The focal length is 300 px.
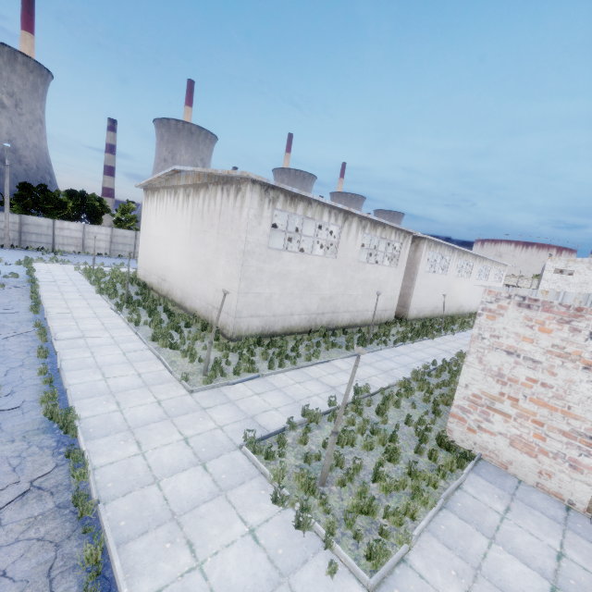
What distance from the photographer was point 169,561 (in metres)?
4.77

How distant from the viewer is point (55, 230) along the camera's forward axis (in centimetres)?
3484

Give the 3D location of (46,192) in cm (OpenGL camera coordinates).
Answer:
(-3061, 1266, -3634)

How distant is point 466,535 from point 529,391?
4149 millimetres

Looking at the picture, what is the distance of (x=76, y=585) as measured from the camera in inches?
168

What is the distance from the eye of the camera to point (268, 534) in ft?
18.0

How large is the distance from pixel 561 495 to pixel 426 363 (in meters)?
9.31

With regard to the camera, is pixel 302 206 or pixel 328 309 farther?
pixel 328 309

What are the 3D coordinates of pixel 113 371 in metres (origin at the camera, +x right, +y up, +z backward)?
(-6.33, -2.61, -10.26)

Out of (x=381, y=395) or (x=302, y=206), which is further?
(x=302, y=206)

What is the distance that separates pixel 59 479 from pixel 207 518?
309cm

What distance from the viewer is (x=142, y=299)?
1952 cm

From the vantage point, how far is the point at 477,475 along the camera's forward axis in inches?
317

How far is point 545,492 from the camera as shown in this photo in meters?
7.83

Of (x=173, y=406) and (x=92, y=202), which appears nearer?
(x=173, y=406)

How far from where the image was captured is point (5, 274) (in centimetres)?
2083

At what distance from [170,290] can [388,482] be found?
1817 centimetres

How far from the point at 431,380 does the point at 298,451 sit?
30.4 ft

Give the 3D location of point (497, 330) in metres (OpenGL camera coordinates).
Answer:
(5.87, -1.01, -8.63)

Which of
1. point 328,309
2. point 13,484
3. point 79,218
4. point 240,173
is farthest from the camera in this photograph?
point 79,218

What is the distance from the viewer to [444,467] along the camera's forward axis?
768 centimetres

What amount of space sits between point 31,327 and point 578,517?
19.3 m

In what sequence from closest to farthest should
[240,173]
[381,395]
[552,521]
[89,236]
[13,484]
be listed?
[13,484] < [552,521] < [381,395] < [240,173] < [89,236]
